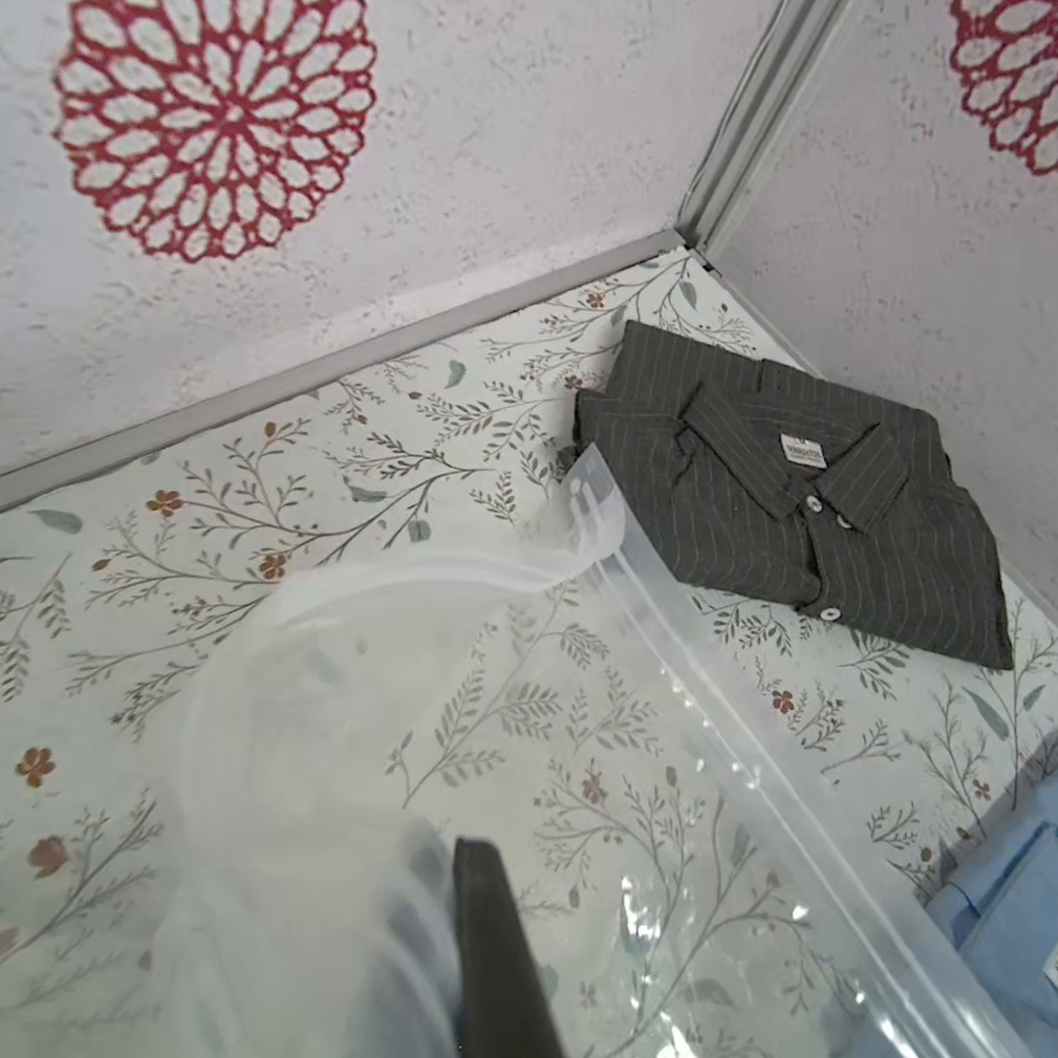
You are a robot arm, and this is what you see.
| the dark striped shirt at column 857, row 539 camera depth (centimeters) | 47.2 |
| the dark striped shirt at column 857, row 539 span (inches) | 12.1 |
